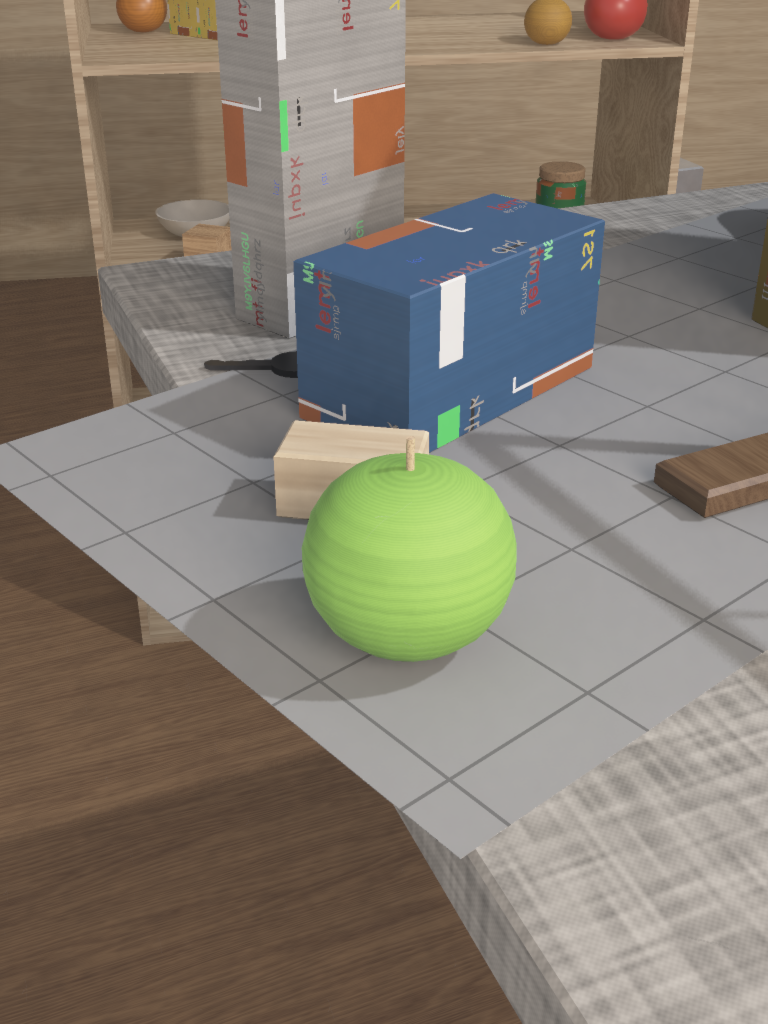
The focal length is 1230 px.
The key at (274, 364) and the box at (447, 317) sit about one hundred twenty millimetres from each other.
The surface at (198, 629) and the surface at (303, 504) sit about seventy-five millimetres from each other.
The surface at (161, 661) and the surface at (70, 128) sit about one thousand eight hundred forty-one millimetres from each other.
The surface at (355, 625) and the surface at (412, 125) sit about three thousand one hundred fifty millimetres from each other.
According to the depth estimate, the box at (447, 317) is four hundred seventy-six millimetres from the camera.
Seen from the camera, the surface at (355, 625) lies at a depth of three hundred fifty-five millimetres.
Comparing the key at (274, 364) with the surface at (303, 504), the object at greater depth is the key at (274, 364).
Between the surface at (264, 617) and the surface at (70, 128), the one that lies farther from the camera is the surface at (70, 128).
